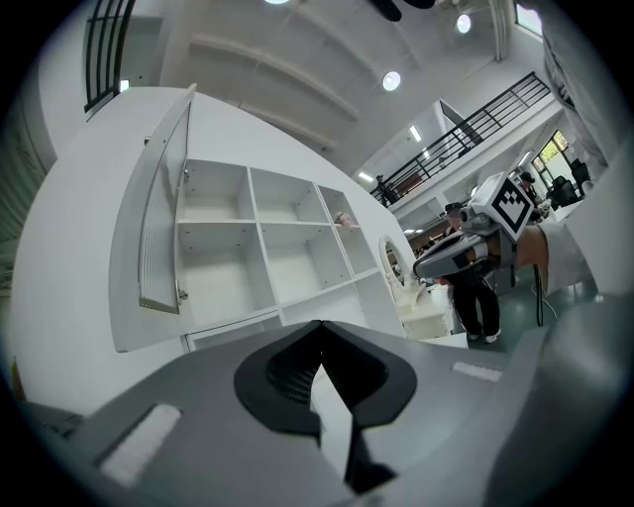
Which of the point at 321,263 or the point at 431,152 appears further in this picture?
the point at 431,152

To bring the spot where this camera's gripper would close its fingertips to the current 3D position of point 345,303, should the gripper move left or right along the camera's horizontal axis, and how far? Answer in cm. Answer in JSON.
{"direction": "right", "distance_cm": 16.8}

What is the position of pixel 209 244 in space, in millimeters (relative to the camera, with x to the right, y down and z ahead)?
(-428, -31, 516)

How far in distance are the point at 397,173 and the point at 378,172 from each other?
1688 millimetres

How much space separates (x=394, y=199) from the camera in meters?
3.869

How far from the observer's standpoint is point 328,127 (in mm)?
3716

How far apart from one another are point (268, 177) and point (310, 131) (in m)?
4.422

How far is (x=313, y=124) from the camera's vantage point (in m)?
3.563

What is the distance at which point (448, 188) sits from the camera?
105.02 inches

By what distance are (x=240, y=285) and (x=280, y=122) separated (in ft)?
15.027

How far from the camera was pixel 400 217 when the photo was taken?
145.44 inches

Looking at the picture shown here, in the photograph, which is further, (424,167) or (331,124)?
(331,124)

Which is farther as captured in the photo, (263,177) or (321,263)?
(321,263)

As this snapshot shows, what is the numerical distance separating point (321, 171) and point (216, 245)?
1336mm

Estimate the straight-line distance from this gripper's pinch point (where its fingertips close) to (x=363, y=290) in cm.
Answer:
95.5

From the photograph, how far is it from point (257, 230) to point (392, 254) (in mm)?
1699

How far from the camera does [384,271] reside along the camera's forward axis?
1427 millimetres

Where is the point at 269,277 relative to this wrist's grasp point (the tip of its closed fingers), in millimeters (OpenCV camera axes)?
(-161, 29, 350)

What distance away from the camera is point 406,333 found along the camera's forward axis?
3.698 feet

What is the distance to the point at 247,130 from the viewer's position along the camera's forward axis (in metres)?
1.056

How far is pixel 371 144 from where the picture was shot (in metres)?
3.987

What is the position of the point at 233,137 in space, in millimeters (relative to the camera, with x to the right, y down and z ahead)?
(-668, -908, 914)

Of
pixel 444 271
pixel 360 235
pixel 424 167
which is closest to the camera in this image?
pixel 444 271

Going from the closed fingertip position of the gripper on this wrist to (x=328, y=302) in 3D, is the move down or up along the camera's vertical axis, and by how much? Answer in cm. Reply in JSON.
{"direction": "down", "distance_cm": 24.5}

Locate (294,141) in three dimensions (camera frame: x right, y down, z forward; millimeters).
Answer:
(-268, -1282, 1484)

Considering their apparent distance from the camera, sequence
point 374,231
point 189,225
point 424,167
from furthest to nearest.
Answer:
point 424,167
point 374,231
point 189,225

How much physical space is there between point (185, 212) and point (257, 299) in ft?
1.744
